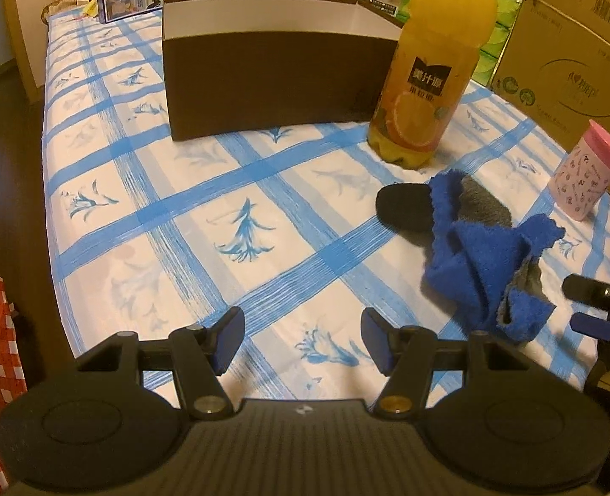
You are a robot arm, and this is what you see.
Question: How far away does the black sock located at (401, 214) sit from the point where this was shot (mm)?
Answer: The depth is 277 millimetres.

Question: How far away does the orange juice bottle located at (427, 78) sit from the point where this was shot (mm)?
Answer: The depth is 257 millimetres.

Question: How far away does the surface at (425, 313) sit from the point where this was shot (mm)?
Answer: The depth is 239 millimetres.

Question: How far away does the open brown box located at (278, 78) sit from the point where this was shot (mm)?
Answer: The depth is 290 millimetres.

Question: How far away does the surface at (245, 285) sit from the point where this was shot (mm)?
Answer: The depth is 231 millimetres.

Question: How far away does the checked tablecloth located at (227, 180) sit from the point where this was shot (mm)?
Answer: The depth is 288 millimetres.

